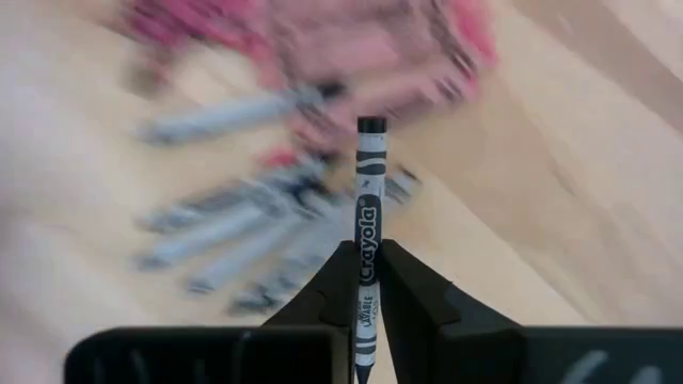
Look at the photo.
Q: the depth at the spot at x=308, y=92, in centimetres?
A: 14.5 centimetres from the camera.
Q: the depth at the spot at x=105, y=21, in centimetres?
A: 14.8 centimetres from the camera.
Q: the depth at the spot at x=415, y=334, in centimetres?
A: 7.2 centimetres from the camera.
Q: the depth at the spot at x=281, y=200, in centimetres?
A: 15.1 centimetres from the camera.
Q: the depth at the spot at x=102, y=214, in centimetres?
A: 15.9 centimetres from the camera.
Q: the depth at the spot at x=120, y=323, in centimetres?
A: 16.5 centimetres from the camera.
